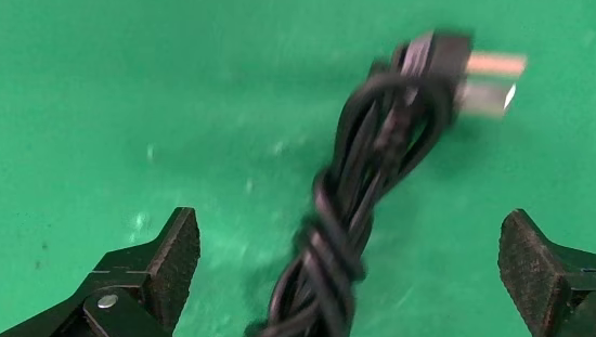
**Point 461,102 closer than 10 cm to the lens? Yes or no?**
No.

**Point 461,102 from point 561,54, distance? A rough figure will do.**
About 6 cm.

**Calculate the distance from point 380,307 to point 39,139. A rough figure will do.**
About 17 cm.

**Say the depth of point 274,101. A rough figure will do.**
About 20 cm.

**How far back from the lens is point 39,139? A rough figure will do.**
About 21 cm.

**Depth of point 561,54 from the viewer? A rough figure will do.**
About 20 cm.

